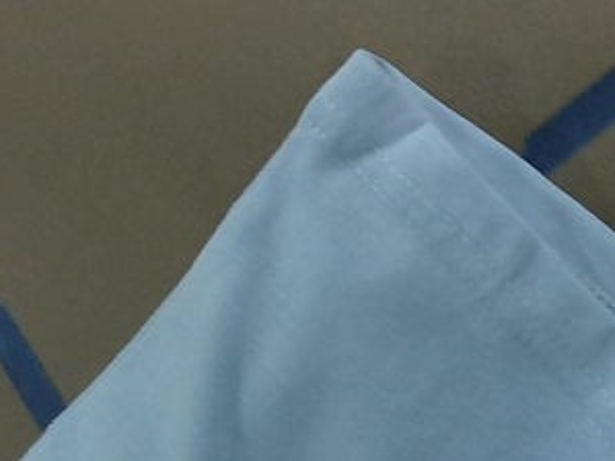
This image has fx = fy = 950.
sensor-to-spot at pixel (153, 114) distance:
24.4 centimetres.
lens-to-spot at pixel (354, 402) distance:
21.3 centimetres.
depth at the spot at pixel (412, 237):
21.0 centimetres.
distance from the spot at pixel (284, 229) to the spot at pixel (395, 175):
2.9 centimetres.
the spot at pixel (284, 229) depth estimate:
22.1 centimetres.
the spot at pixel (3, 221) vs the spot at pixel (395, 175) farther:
The spot at pixel (3, 221).
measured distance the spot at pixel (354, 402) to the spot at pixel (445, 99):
7.2 centimetres.
